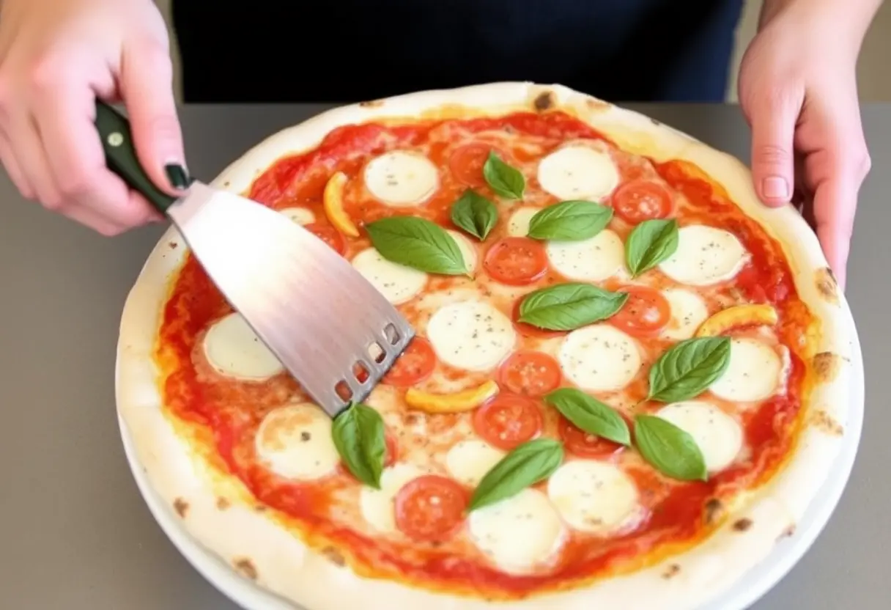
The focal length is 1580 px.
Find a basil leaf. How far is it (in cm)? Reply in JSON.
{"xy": [569, 306], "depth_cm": 74.9}
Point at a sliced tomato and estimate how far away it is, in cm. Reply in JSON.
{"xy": [430, 507], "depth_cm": 68.8}
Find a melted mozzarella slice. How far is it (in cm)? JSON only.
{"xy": [594, 495], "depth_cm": 69.1}
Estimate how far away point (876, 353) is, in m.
0.813
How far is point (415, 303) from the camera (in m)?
0.769
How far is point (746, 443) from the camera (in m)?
0.708
